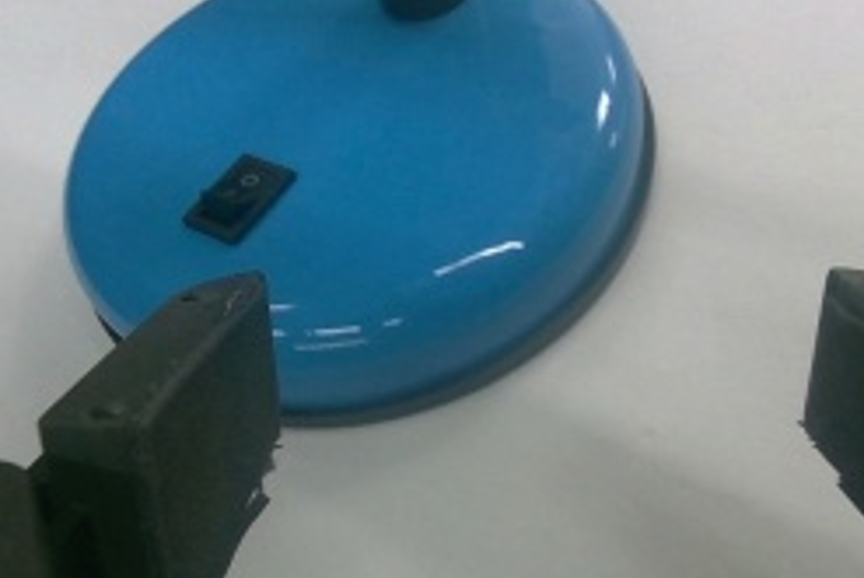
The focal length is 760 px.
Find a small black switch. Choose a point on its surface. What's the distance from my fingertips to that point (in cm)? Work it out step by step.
Where the fingertips would meet: at (548, 369), depth ≈ 11.2 cm
Small black switch: at (229, 208), depth ≈ 16.0 cm
Forward = object depth - fingertip depth = 16.0 - 11.2 = 4.8 cm
Right of the fingertips ≈ -6.3 cm
Down from the fingertips ≈ -3.1 cm
Straight-line distance = sqrt(forward^2 + right^2 + down^2) = sqrt(4.8^2 + (-6.3)^2 + (-3.1)^2) = 8.5 cm
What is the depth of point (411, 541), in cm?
14.1
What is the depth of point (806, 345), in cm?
15.1
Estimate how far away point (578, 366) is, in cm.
15.6
